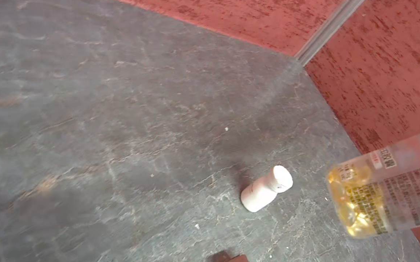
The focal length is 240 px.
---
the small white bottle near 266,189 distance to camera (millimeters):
316
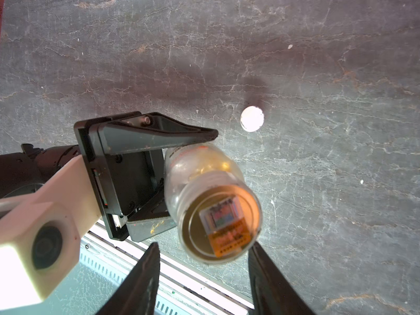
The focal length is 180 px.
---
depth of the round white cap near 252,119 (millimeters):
246
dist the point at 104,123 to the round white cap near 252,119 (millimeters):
184
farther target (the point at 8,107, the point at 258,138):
point at 8,107
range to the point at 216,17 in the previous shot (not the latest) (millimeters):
629
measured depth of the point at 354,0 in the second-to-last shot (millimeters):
735
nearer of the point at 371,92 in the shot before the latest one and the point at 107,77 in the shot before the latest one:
point at 107,77 in the shot before the latest one
